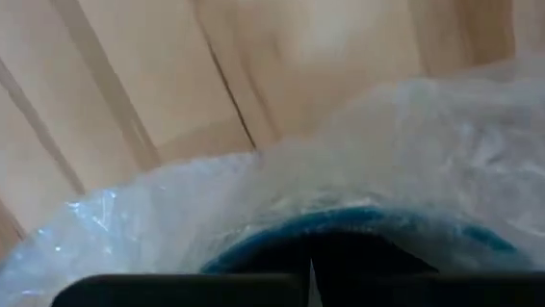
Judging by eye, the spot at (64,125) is 14.2 centimetres from the camera.
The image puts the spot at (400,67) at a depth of 13.7 centimetres.
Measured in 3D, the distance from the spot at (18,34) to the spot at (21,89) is 2.3 centimetres.
